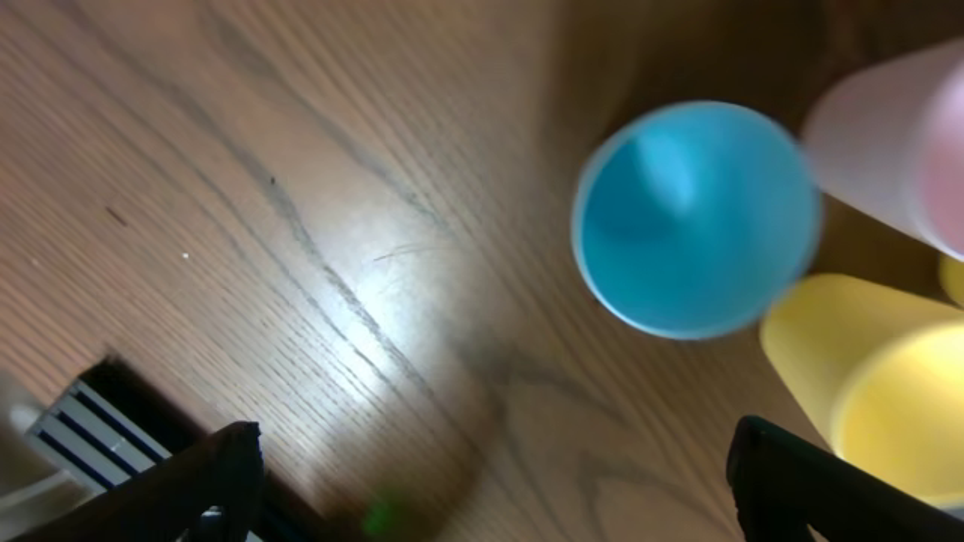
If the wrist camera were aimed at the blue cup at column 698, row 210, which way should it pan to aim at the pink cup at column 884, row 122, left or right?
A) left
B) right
B
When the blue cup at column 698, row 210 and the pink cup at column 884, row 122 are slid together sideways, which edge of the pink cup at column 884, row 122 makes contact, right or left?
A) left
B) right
A
